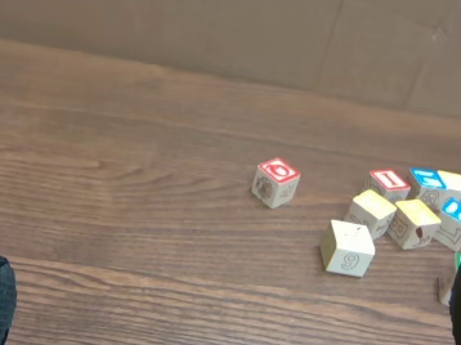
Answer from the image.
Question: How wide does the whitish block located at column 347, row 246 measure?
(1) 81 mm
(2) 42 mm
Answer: 2

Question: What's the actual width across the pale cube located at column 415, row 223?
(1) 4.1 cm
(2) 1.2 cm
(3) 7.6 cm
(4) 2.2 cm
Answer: 1

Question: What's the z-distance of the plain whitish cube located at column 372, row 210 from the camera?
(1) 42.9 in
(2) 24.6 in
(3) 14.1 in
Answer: 3

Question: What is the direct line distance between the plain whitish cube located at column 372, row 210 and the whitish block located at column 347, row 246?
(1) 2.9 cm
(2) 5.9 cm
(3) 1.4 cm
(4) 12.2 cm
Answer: 2

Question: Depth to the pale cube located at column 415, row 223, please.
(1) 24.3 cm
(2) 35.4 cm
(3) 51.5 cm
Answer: 2

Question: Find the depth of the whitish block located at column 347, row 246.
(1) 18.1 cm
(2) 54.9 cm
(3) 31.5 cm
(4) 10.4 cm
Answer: 3

